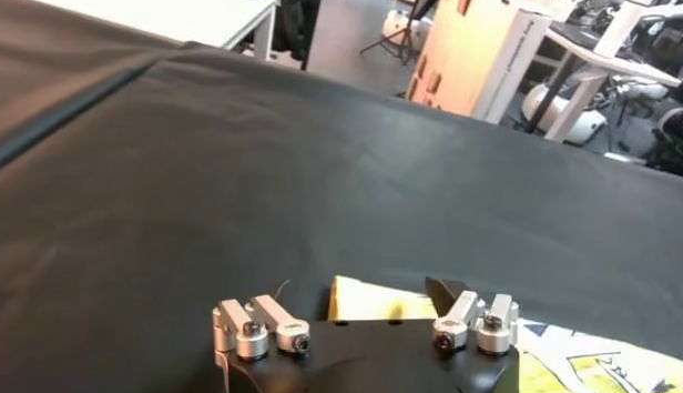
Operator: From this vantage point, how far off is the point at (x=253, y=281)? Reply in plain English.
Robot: Maybe 9.5 inches.
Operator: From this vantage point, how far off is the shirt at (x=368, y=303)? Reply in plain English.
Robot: Maybe 9.6 inches.
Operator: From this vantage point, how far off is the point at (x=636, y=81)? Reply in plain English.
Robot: Maybe 74.2 inches.
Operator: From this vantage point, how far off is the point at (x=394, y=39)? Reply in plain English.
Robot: Maybe 134.9 inches.
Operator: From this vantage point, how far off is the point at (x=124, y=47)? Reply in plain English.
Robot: Maybe 17.6 inches.
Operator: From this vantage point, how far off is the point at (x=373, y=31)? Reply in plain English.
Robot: Maybe 146.4 inches.
